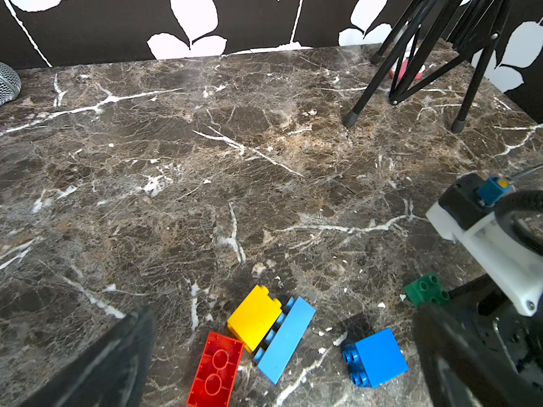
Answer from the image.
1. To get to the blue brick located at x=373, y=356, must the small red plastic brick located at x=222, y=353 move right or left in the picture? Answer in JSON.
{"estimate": "right"}
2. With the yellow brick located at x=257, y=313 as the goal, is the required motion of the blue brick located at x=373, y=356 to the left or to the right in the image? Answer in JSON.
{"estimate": "left"}
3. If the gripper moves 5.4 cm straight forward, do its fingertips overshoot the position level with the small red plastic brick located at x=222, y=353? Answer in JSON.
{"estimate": false}
